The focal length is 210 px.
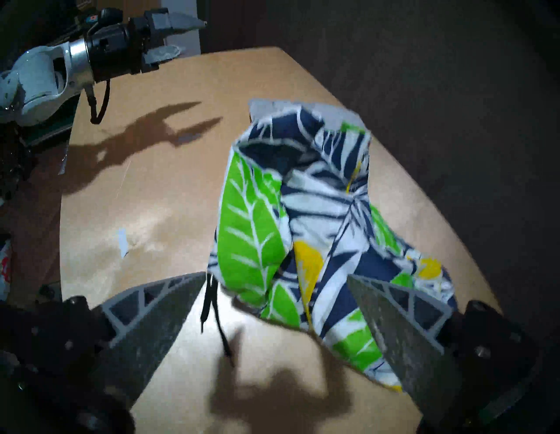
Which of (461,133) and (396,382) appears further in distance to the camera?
(461,133)

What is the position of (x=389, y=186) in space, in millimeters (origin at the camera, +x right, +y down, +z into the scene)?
(206, -53, 376)

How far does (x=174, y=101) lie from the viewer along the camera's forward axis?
43.2cm

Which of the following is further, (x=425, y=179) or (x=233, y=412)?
(x=425, y=179)

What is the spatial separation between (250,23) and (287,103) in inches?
76.78

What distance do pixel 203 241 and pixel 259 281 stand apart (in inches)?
5.32

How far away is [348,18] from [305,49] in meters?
0.392

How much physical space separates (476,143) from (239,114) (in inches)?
31.88

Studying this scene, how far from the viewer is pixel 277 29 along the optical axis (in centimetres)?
136.6

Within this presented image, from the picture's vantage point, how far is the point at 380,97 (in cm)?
92.1

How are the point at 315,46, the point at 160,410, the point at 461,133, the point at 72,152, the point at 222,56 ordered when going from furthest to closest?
the point at 315,46
the point at 461,133
the point at 222,56
the point at 72,152
the point at 160,410

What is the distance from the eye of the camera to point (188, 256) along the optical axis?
27.3 cm

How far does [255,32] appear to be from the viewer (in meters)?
1.629

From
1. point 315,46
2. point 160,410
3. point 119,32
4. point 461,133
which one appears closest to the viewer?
point 160,410

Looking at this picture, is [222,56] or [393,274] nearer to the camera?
[393,274]

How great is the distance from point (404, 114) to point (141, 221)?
1.032 metres

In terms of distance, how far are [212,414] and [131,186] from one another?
33.0cm

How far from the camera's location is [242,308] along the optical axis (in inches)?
9.84

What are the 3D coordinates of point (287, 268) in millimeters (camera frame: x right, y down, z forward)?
(11, 55, 220)

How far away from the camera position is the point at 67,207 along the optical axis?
28.6 cm

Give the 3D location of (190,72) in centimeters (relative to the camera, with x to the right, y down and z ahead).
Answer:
(-22.1, -36.6, 49.9)

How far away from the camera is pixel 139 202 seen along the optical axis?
0.998 ft

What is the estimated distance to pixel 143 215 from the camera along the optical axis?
0.966 ft
